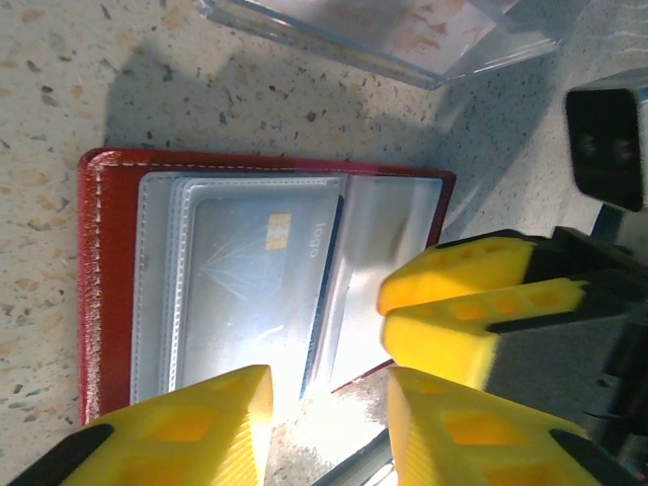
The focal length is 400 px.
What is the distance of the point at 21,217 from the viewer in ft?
0.258

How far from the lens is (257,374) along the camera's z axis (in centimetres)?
8.3

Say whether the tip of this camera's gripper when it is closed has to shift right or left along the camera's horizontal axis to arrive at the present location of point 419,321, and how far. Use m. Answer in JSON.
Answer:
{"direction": "right", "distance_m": 0.030}

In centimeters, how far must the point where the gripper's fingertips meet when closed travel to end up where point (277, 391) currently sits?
5.1

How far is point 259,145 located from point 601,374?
0.396 feet

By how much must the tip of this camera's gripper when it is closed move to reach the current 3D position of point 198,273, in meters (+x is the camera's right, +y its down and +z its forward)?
(-0.032, -0.026, 0.004)

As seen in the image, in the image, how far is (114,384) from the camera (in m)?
0.097

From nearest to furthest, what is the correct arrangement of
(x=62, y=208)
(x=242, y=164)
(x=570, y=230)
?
1. (x=62, y=208)
2. (x=242, y=164)
3. (x=570, y=230)

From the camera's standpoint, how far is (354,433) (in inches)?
8.90

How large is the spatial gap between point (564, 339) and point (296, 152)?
0.096 metres

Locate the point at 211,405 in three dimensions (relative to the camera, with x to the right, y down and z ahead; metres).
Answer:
(-0.020, 0.029, 0.071)

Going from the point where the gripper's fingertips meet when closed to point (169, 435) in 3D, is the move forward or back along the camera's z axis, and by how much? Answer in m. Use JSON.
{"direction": "back", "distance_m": 0.025}

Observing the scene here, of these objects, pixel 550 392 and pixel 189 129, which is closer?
pixel 189 129

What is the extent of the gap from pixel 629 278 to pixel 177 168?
13.6 cm

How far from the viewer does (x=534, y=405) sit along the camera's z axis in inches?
4.67

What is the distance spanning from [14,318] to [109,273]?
0.022m

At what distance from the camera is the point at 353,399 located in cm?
20.9

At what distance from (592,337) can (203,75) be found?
0.125m

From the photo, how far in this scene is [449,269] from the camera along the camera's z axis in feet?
0.513

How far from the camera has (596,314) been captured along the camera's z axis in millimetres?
110

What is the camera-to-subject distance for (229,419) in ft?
0.215

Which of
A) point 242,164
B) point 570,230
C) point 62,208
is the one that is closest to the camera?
point 62,208

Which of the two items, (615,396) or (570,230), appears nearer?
(615,396)

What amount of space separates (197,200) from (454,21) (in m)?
0.094

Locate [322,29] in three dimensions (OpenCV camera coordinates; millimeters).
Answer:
(0, -60, 110)

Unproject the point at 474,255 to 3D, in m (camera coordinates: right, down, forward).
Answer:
(0.062, 0.005, 0.162)

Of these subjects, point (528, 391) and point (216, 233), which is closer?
point (216, 233)
